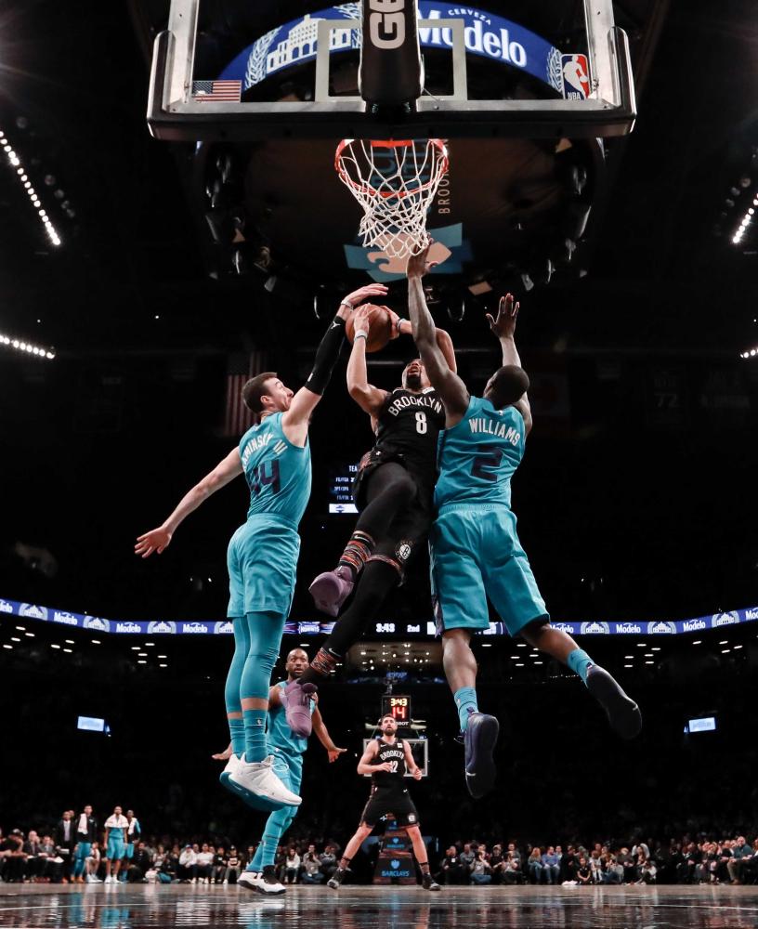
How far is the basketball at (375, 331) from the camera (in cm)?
551.6
